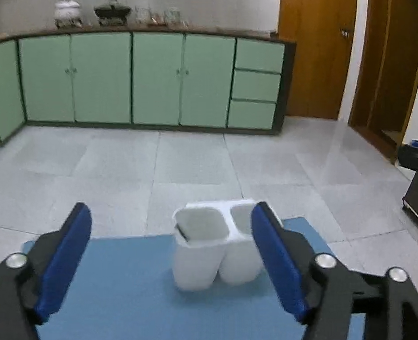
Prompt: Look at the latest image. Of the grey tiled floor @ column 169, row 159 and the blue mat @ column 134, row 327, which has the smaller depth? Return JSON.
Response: {"value": "blue mat"}

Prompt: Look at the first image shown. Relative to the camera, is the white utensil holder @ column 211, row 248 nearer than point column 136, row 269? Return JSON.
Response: {"value": true}

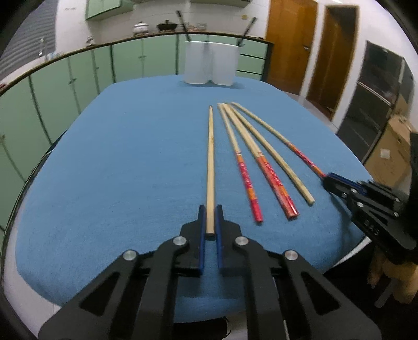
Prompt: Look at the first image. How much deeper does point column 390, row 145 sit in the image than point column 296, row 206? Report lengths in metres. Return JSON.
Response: {"value_m": 0.86}

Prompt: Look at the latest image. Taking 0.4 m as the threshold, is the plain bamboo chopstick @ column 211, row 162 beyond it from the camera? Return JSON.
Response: {"value": false}

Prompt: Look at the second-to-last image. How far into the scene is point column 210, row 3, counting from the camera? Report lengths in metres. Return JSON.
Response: {"value_m": 2.04}

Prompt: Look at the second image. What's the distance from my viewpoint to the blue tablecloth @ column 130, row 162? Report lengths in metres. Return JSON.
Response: {"value_m": 0.17}

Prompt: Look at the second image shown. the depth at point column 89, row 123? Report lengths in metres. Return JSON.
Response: {"value_m": 0.23}

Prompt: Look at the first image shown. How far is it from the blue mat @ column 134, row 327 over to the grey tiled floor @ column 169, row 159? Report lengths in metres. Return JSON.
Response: {"value_m": 1.45}

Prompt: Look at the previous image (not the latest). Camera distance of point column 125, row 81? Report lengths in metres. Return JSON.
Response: {"value_m": 1.83}

